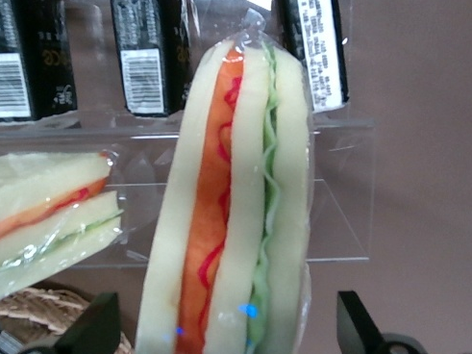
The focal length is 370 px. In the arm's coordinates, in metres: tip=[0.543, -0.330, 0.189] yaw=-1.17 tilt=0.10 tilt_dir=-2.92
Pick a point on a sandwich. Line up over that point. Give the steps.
Sandwich: pixel (219, 320)
Where the gripper would land: (231, 295)
Gap right in the picture ≈ 0.000 m
Gap up in the picture ≈ 0.015 m (measured in the arm's xy plane; from this camera angle, the point appears below the landing spot)
Picture right, in the arm's axes = (cos(yaw), sin(yaw)) = (cos(-1.17), sin(-1.17)) = (0.390, -0.921)
Picture up, in the arm's axes = (-sin(yaw), cos(yaw)) = (0.921, 0.390)
Move = gap right × picture right + gap up × picture up = 0.000 × (0.390, -0.921) + 0.015 × (0.921, 0.390) = (0.014, 0.006) m
Goal = tip + move = (0.543, -0.330) + (0.014, 0.006) = (0.557, -0.324) m
Length of the move = √(0.014² + 0.006²) = 0.015 m
Lined up already (within 0.02 m)? 0.015 < 0.02, so yes
